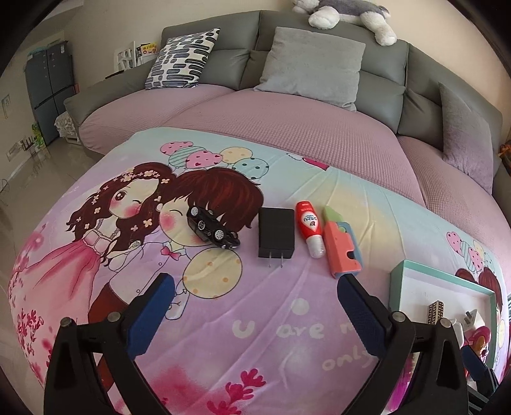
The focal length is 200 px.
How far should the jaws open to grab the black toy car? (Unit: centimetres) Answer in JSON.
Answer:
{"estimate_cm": 2.7}
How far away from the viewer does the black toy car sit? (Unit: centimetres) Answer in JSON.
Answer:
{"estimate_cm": 21.1}
